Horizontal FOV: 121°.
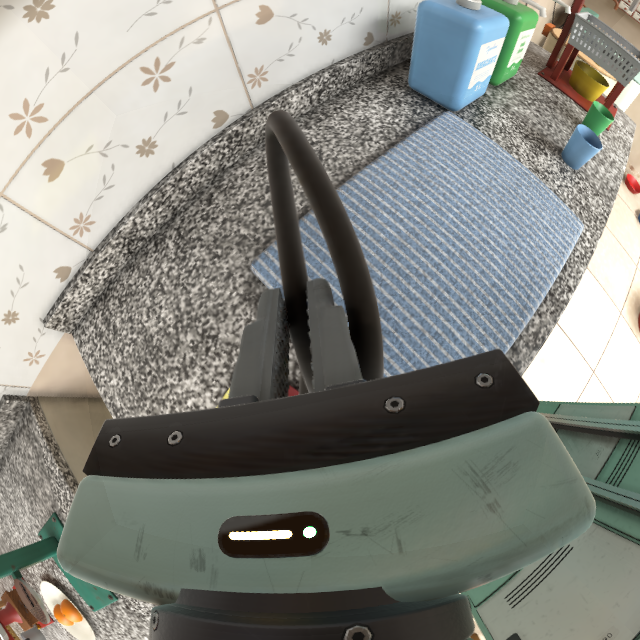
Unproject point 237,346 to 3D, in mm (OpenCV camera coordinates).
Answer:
(-114, 37, 407)

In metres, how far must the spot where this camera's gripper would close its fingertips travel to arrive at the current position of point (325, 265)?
0.250

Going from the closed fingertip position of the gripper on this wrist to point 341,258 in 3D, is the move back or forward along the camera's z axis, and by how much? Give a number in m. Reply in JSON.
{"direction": "back", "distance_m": 0.029}

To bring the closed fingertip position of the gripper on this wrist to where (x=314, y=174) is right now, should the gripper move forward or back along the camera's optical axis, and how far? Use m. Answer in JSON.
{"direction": "back", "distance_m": 0.025}

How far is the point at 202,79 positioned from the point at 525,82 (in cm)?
78.2

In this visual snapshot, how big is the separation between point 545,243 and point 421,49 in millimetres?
410

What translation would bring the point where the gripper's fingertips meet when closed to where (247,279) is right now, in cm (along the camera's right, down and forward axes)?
(-9.4, -4.9, 27.5)

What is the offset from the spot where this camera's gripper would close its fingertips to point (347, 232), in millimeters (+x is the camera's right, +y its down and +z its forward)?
(23, -27, -28)

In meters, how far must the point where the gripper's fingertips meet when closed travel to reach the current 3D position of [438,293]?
0.276

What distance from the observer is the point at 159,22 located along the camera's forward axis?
0.639 feet

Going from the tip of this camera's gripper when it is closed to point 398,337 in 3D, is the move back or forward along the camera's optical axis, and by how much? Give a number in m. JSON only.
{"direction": "forward", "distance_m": 0.213}

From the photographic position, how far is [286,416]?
0.204 ft

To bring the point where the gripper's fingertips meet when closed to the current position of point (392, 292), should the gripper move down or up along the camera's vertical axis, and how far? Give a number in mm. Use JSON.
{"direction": "up", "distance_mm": 25}

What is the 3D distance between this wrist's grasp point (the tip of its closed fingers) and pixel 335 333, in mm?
52

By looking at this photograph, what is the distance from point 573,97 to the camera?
460mm

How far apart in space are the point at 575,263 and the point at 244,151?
617 millimetres

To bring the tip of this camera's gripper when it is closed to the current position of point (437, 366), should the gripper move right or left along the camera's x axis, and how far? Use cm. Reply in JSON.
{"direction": "right", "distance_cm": 3.8}

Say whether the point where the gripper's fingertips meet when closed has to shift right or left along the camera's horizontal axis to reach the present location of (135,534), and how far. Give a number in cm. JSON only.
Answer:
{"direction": "left", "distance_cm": 2.4}

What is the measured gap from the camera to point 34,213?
0.259 m

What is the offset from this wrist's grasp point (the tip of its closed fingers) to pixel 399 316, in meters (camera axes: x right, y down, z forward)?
(0.111, 0.005, 0.218)
